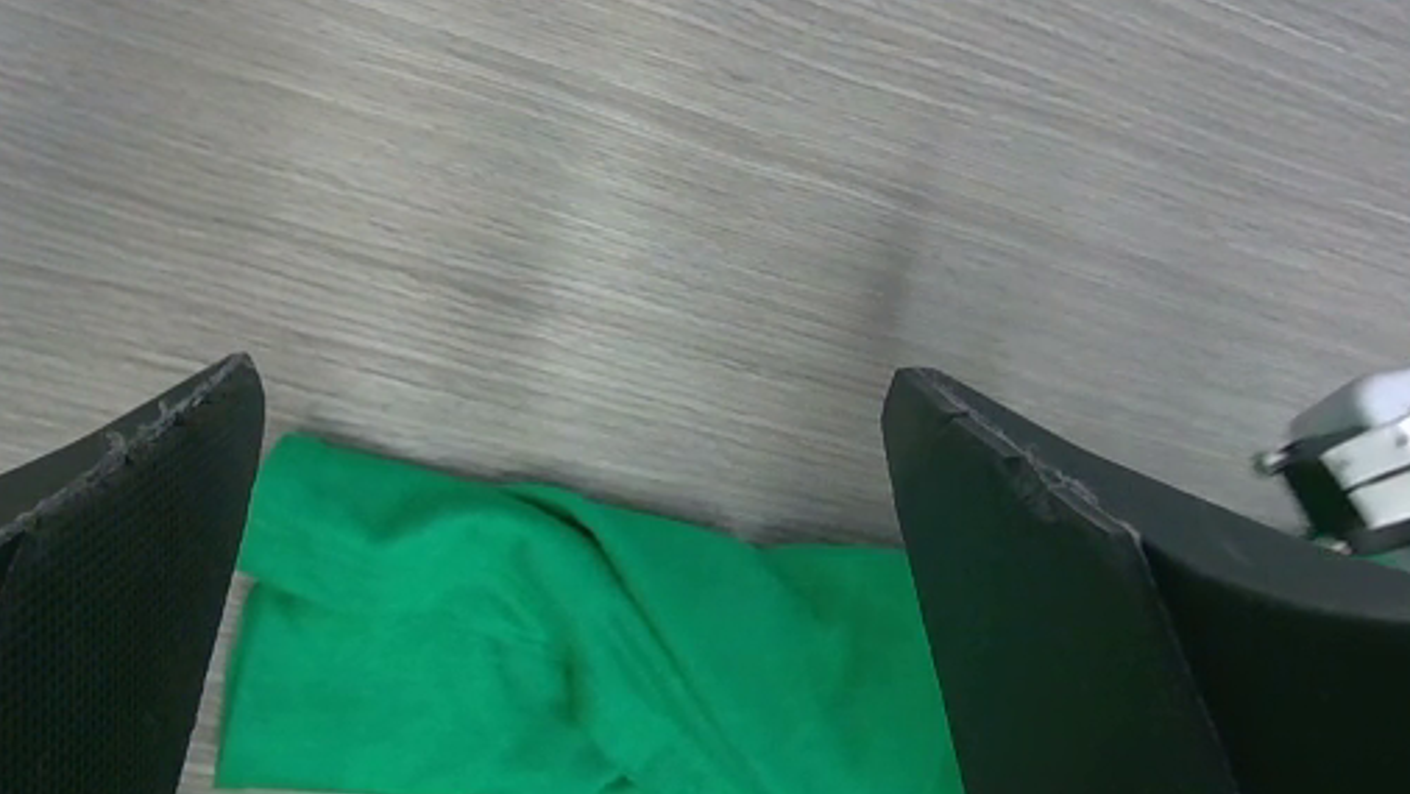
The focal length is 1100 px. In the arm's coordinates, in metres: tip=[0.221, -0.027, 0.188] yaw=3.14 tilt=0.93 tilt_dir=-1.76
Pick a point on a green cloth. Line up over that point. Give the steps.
Green cloth: at (700, 709)
Spot straight below the gripper: (447, 335)
Gap right in the picture ≈ 0.067 m
Gap up in the picture ≈ -0.105 m
Picture right, in the arm's axes = (cos(yaw), sin(yaw)) = (cos(3.14), sin(3.14)) = (-1.000, 0.002)
Picture up, in the arm's axes = (-sin(yaw), cos(yaw)) = (-0.002, -1.000)
Move = gap right * picture right + gap up * picture up = 0.067 * (-1.000, 0.002) + (-0.105) * (-0.002, -1.000) = (-0.067, 0.105) m
New position = tip + move = (0.221, -0.027) + (-0.067, 0.105) = (0.154, 0.078) m
Length of the move = sqrt((-0.067)^2 + 0.105^2) = 0.125 m
Lined up before the move (within 0.02 m)? 0.125 >= 0.02, so no
